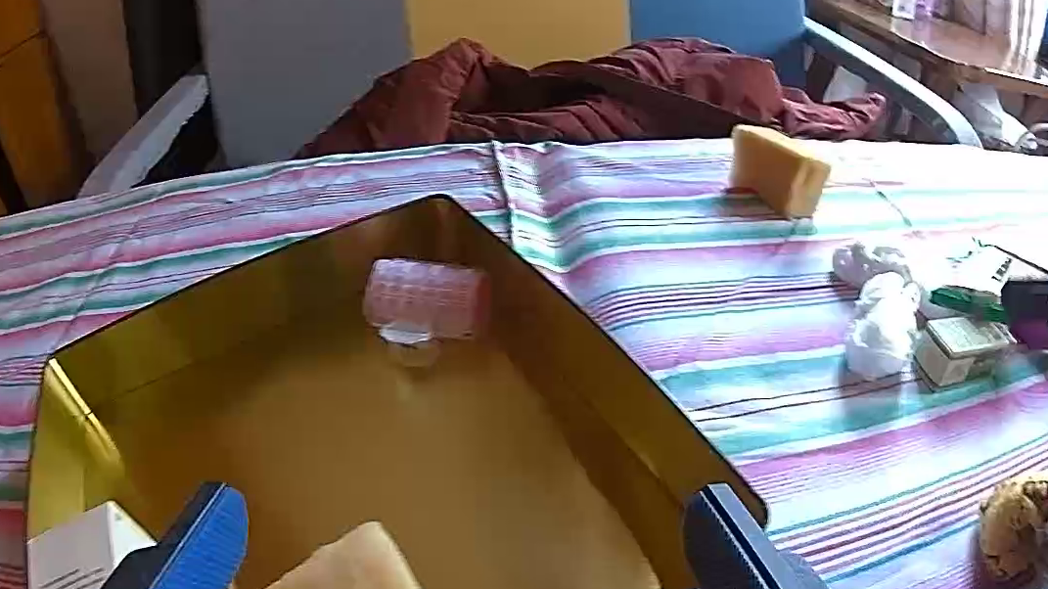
### Would the white box at pixel x=76, y=554 sit on the right once the photo is rotated through 180 degrees?
yes

### If the two vertical halves of the frame changed places, would the part of the white box at pixel x=76, y=554 be found to the right of the centre line?
yes

